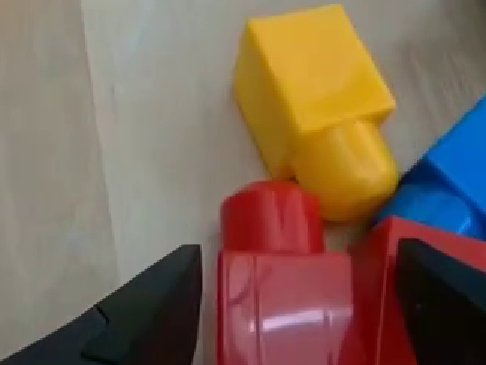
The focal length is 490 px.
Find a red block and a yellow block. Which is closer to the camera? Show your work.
Red block: pixel (293, 364), depth ~ 9.8 cm
Yellow block: pixel (313, 94), depth ~ 12.3 cm
Depths: 9.8 < 12.3
Answer: red block
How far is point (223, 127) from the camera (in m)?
0.153
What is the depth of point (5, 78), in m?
0.146
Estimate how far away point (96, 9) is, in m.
0.162
